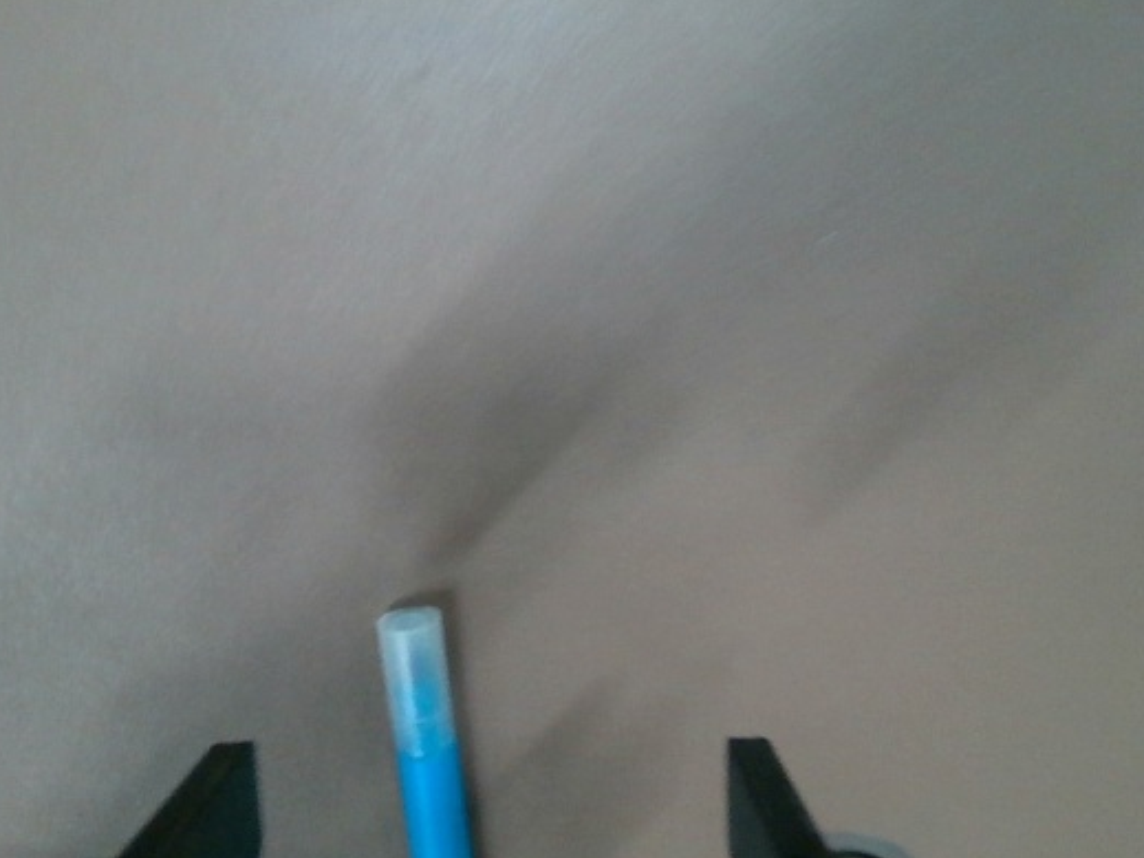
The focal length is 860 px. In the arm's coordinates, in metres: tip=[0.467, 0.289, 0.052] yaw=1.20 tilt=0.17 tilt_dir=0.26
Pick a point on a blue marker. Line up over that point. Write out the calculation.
Blue marker: at (408, 634)
Spot straight below the gripper: (483, 629)
Error right in the image ≈ -0.018 m
Error up in the image ≈ 0.005 m
Image right, in the arm's axes = (cos(yaw), sin(yaw)) = (cos(1.20), sin(1.20)) = (0.362, 0.932)
Image up, in the arm's axes = (-sin(yaw), cos(yaw)) = (-0.932, 0.362)
Move = error right × image right + error up × image up = -0.018 × (0.362, 0.932) + 0.005 × (-0.932, 0.362) = (-0.011, -0.015) m
New position = tip + move = (0.467, 0.289) + (-0.011, -0.015) = (0.456, 0.274) m
Length of the move = √((-0.011)² + (-0.015)²) = 0.019 m
Lined up to begin with (within 0.02 m)? 0.019 < 0.02, so yes
